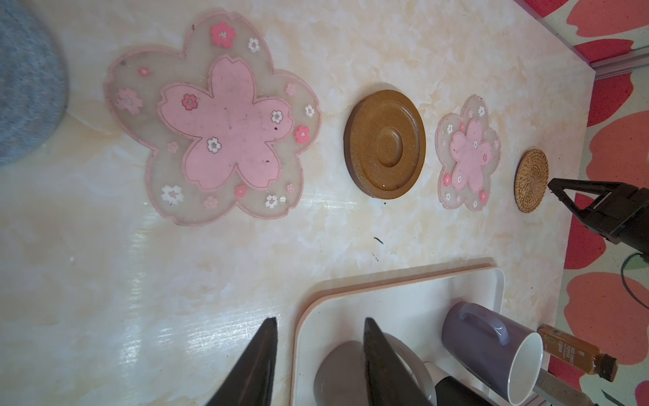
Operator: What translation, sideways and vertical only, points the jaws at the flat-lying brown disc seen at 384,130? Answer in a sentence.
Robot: The offset is 6.9 cm to the right and 3.9 cm up.
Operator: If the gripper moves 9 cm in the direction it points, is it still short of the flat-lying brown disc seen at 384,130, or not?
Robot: yes
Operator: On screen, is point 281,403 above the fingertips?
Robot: No.
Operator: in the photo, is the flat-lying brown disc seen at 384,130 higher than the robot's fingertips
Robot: Yes.
